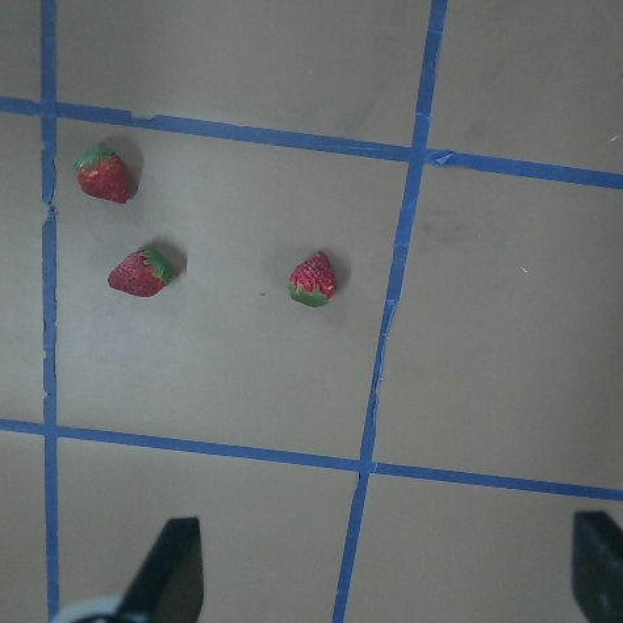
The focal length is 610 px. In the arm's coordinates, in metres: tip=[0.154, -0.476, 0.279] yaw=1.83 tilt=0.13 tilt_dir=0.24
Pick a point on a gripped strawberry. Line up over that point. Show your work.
Gripped strawberry: at (313, 277)
Spot straight below the gripper: (357, 298)
Offset right in the picture ≈ -0.030 m
Offset up in the picture ≈ 0.020 m
Picture right, in the arm's axes = (cos(yaw), sin(yaw)) = (cos(1.83), sin(1.83)) = (-0.256, 0.967)
Picture up, in the arm's axes = (-sin(yaw), cos(yaw)) = (-0.967, -0.256)
Move = offset right × picture right + offset up × picture up = -0.030 × (-0.256, 0.967) + 0.020 × (-0.967, -0.256) = (-0.012, -0.034) m
Goal = tip + move = (0.154, -0.476) + (-0.012, -0.034) = (0.142, -0.510) m
Length of the move = √((-0.012)² + (-0.034)²) = 0.036 m
Lined up to begin with (within 0.02 m)? 0.036 ≥ 0.02, so no
